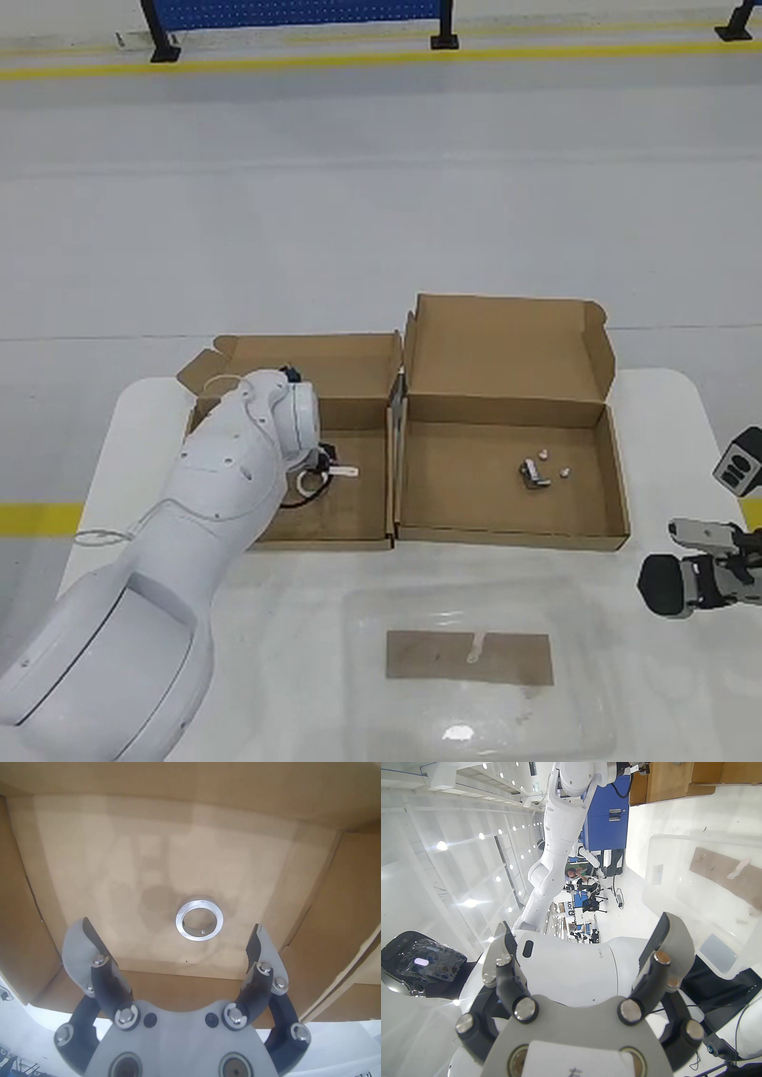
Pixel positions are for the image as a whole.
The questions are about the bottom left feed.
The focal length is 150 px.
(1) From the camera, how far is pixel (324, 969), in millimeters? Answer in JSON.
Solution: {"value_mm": 134}
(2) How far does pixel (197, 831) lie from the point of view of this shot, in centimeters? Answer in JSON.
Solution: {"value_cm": 12.5}
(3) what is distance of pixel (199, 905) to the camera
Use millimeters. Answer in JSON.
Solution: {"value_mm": 148}
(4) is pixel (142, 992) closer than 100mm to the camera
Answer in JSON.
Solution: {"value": false}
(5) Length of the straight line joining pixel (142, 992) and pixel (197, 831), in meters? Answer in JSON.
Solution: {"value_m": 0.193}
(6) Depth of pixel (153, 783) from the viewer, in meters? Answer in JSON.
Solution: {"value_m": 0.095}
